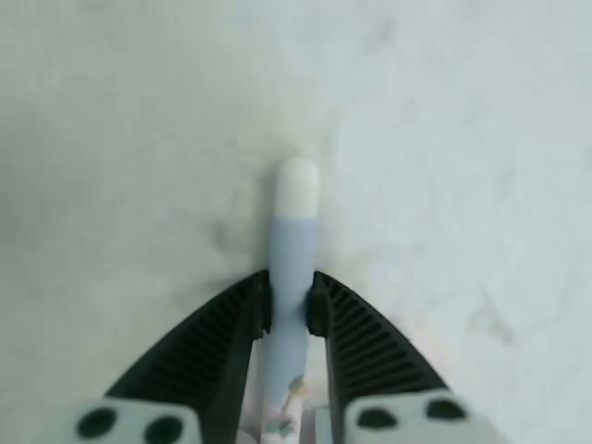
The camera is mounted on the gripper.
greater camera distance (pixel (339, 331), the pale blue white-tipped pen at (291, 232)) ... pale blue white-tipped pen at (291, 232)
